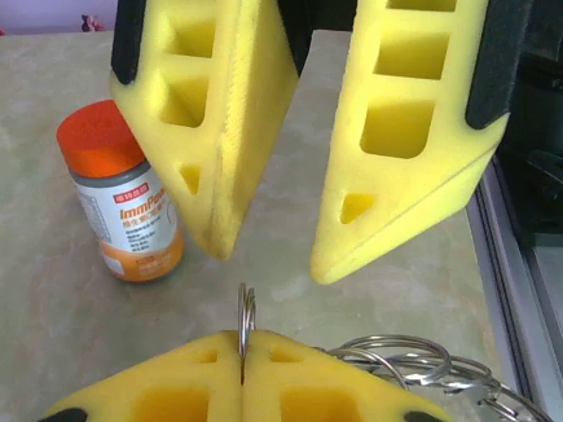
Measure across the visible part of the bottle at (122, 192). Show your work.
True size ≈ 11.3 cm
Edge pixels: (87, 106), (157, 277)
Size in the image = √((157 - 87)² + (277 - 106)²) = 185 px
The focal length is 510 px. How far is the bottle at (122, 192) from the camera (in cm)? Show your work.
Depth = focal length × true size / size in the image = 510 × 11.3 / 185 = 31.2 cm
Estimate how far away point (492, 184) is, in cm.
36.0
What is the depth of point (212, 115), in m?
0.094
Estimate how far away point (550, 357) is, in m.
0.259
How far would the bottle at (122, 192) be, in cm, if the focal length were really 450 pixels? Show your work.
Depth = focal length × true size / size in the image = 450 × 11.3 / 185 = 27.5 cm
